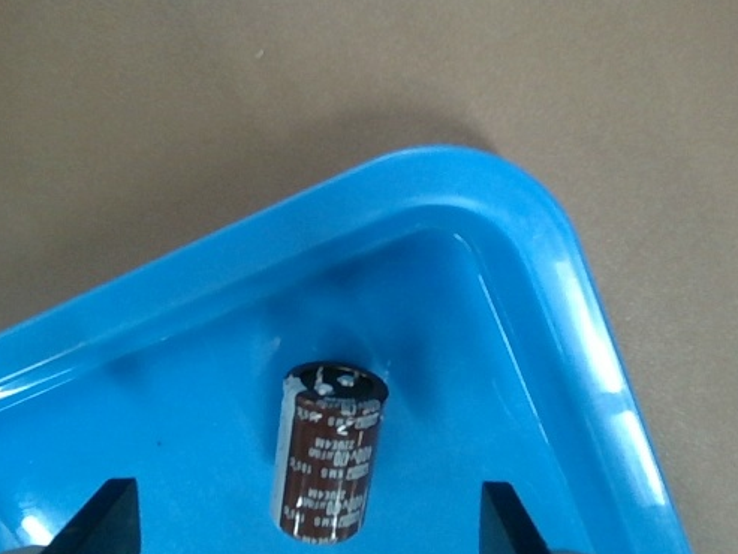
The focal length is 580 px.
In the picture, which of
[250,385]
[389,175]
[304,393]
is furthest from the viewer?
[250,385]

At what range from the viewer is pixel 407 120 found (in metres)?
0.165

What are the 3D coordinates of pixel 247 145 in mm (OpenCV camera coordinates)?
(-36, -38, 170)

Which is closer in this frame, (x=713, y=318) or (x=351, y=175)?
(x=351, y=175)

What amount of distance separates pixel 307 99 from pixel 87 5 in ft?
0.224

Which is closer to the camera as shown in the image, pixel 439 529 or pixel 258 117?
pixel 258 117

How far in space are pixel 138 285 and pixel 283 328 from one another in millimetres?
48

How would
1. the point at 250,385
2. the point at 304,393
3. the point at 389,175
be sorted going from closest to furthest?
the point at 389,175, the point at 304,393, the point at 250,385

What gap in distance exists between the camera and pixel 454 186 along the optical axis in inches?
5.35

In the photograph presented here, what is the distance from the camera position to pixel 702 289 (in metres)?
0.170

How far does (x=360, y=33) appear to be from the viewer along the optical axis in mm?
160

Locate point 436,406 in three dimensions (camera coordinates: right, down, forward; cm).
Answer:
(2.1, 4.1, 18.3)

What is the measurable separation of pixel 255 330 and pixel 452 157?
3.32 inches

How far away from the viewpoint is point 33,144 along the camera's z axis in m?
0.174

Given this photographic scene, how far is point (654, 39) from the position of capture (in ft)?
0.509

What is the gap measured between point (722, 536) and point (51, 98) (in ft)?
0.828

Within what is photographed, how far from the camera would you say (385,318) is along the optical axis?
0.177 metres

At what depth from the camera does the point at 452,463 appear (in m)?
0.188

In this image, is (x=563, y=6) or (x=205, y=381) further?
(x=205, y=381)

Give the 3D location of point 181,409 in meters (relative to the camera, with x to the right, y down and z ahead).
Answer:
(-0.063, 0.044, 0.190)

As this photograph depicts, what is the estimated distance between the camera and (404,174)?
13.6 centimetres

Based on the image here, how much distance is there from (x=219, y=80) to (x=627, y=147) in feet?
0.380

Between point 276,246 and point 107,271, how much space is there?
73 mm
